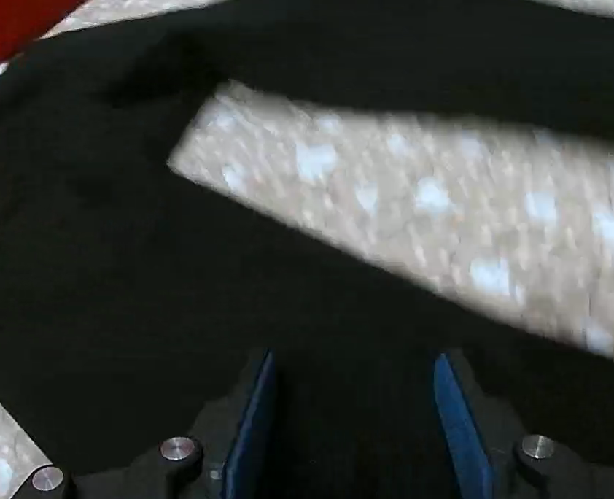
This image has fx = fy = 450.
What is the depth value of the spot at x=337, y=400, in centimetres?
About 12.5 cm.
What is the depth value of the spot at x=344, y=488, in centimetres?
Somewhere near 11.1 cm.
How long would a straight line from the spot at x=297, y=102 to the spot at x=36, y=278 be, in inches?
It comes to 5.9 in.
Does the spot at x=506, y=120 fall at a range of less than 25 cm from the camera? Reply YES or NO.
YES.
